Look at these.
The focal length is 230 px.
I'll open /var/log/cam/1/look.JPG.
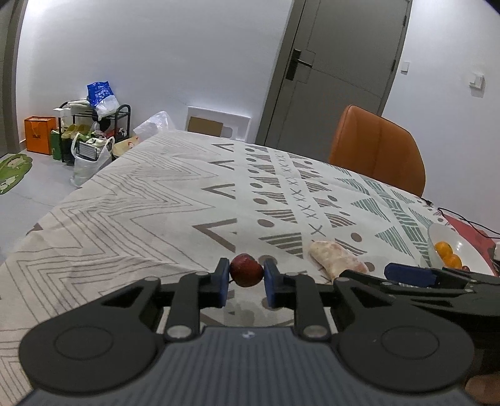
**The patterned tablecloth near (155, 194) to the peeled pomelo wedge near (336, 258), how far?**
~21 centimeters

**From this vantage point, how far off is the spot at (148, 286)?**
~8 centimeters

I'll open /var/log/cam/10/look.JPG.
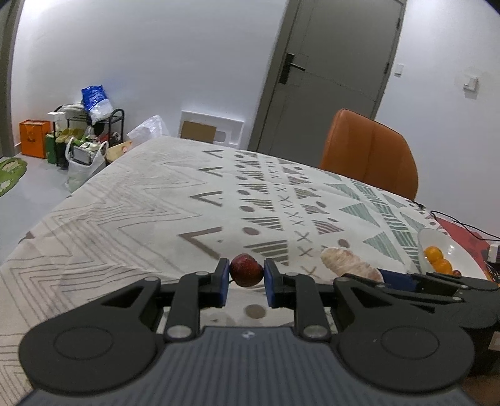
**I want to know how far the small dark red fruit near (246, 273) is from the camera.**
~13 centimeters

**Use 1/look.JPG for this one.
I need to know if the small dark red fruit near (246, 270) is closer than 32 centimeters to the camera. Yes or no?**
yes

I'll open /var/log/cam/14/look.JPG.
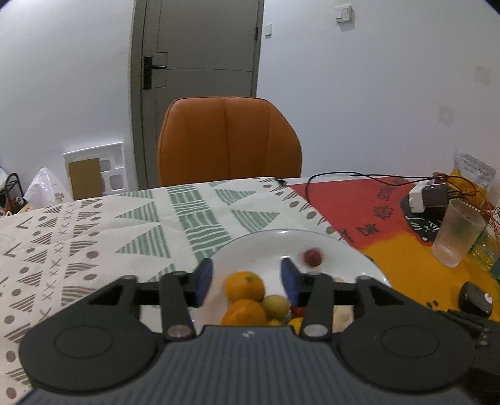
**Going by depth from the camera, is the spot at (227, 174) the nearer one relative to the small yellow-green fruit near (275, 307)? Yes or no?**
no

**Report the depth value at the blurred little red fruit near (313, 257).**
~27 centimeters

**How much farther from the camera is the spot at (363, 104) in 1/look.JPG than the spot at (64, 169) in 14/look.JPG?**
23 centimeters

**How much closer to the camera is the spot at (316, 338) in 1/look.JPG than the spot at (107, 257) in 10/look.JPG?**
12 centimeters

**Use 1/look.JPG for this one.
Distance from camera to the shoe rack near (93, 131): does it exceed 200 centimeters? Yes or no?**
no

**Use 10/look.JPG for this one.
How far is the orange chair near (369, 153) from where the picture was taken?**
~76 centimeters

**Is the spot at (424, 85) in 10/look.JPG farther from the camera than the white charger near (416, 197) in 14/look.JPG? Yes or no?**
yes

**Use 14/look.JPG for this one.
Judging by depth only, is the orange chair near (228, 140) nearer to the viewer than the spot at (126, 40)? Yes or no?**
yes

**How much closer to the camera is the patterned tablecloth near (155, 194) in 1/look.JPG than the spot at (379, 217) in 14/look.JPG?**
16 centimeters

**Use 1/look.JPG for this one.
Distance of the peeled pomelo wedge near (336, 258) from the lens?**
~22 centimeters

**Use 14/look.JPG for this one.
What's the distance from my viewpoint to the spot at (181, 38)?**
~118 centimeters

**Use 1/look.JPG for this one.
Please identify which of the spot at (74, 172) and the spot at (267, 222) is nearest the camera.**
the spot at (267, 222)

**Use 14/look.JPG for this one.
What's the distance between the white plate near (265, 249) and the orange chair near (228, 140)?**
~54 centimeters

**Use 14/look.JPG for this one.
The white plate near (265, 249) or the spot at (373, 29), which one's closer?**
the white plate near (265, 249)

